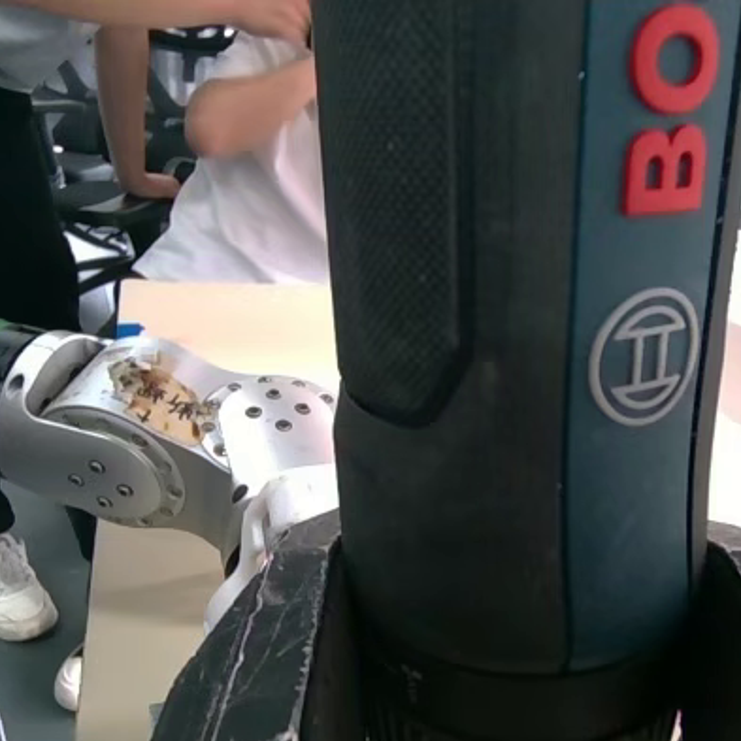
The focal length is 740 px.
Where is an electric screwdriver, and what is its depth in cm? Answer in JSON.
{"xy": [538, 174], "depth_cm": 5.5}
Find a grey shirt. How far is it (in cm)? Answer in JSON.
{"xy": [4, 46], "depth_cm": 97.2}
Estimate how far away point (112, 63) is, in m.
1.119
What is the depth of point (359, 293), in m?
0.064
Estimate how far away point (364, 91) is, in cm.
5.8
